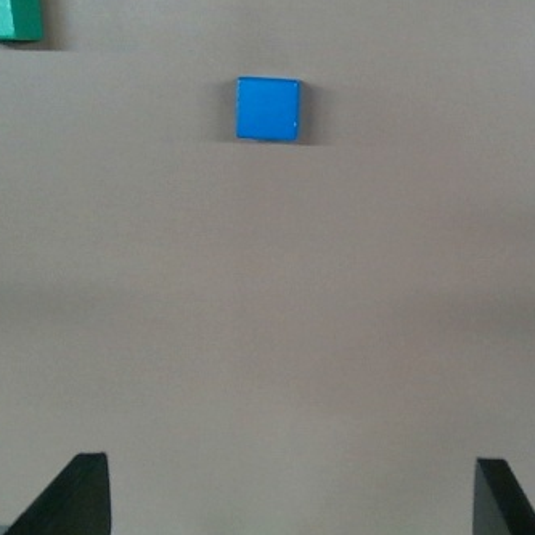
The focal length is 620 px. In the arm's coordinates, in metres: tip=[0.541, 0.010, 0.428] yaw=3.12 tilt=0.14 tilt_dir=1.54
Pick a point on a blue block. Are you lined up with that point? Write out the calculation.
Blue block: at (265, 102)
Where the gripper would land: (323, 191)
Offset right in the picture ≈ -0.045 m
Offset up in the picture ≈ 0.083 m
Picture right, in the arm's axes = (cos(yaw), sin(yaw)) = (cos(3.12), sin(3.12)) = (-1.000, 0.022)
Picture up, in the arm's axes = (-sin(yaw), cos(yaw)) = (-0.022, -1.000)
Move = offset right × picture right + offset up × picture up = -0.045 × (-1.000, 0.022) + 0.083 × (-0.022, -1.000) = (0.043, -0.084) m
New position = tip + move = (0.541, 0.010) + (0.043, -0.084) = (0.584, -0.074) m
Length of the move = √(0.043² + (-0.084)²) = 0.094 m
Lined up (within 0.02 m)? 0.094 ≥ 0.02, so no
